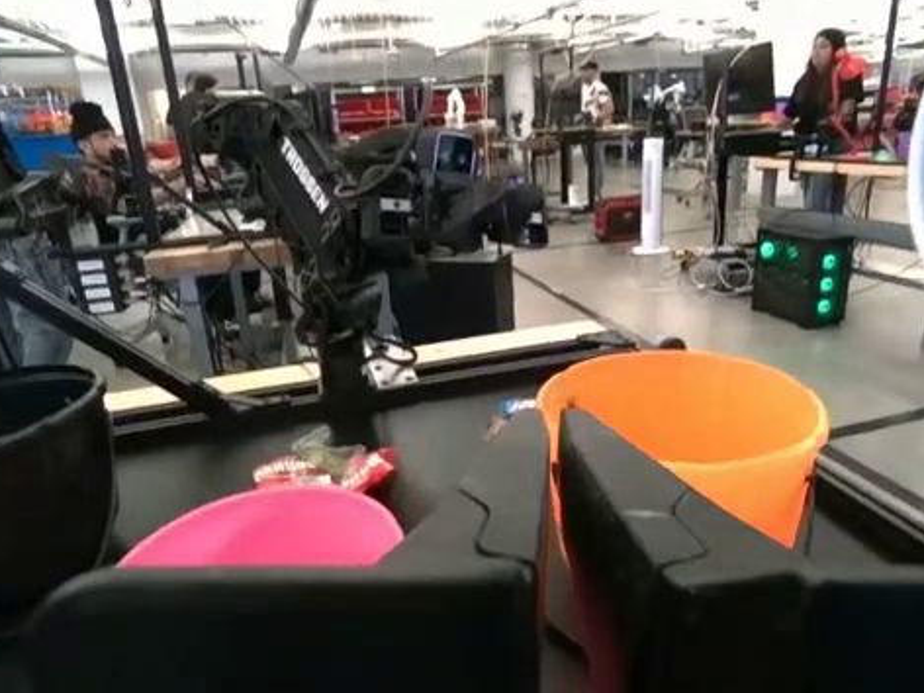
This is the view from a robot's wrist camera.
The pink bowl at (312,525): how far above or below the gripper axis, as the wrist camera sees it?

Target offset 179 mm down.

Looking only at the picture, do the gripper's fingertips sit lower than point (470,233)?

Yes.

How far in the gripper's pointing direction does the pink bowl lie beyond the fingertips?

213 mm along the approach axis.

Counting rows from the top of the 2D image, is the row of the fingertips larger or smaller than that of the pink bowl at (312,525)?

The row number is smaller for the fingertips.

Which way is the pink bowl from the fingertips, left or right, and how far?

114 mm to the left.

